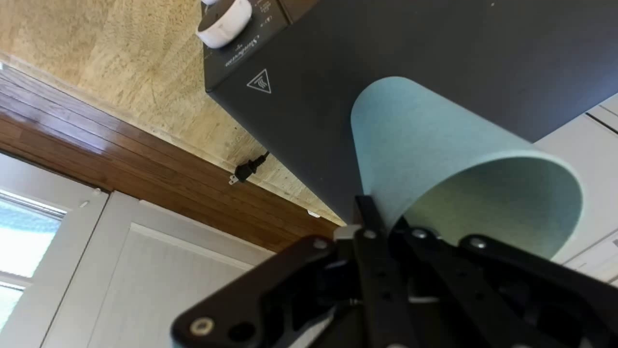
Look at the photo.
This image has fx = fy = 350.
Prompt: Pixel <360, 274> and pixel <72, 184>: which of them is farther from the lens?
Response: I'd go with pixel <72, 184>.

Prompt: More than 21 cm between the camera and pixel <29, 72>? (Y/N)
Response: Y.

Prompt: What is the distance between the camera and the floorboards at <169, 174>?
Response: Roughly 164.0 cm.

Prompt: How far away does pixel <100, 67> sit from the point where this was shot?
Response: Roughly 40.3 cm from the viewpoint.

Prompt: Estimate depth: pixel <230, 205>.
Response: Maybe 182.0 cm.

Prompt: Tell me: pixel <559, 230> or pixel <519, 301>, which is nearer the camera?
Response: Pixel <519, 301>, it seems.

